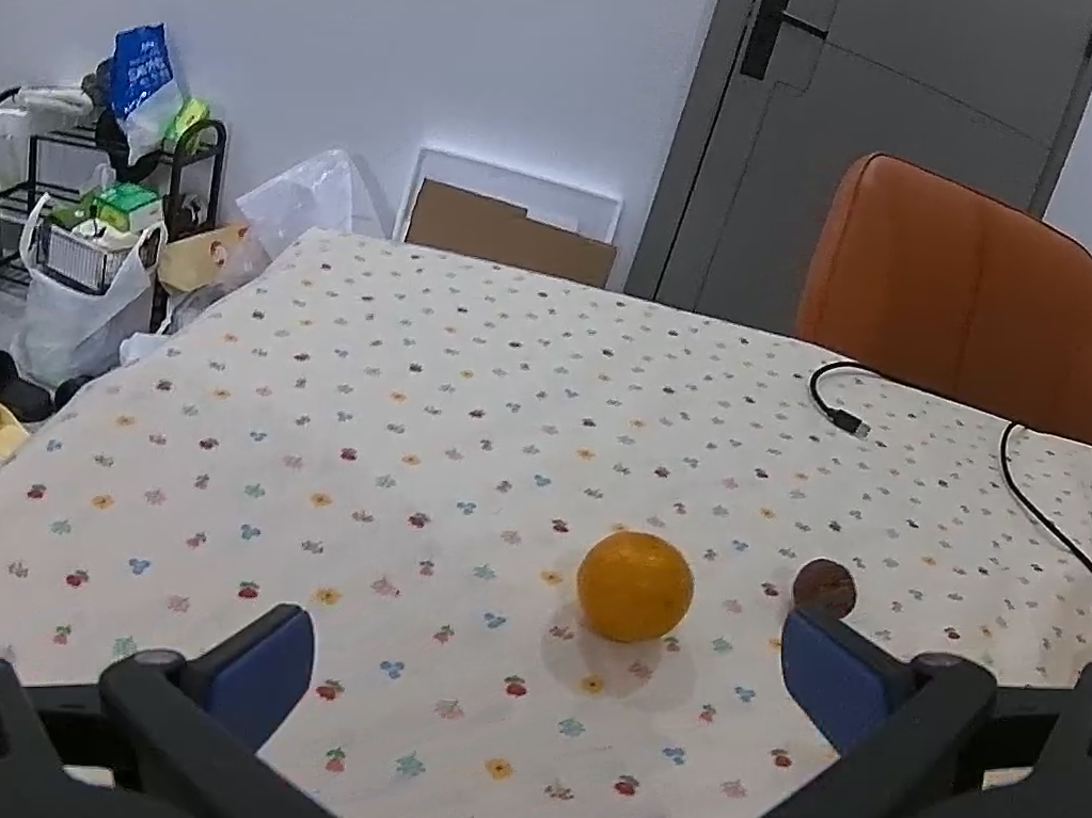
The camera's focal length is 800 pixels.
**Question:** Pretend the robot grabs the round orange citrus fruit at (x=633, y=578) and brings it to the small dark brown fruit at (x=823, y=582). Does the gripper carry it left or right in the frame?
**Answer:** right

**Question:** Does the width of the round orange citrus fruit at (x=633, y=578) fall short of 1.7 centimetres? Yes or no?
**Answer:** no

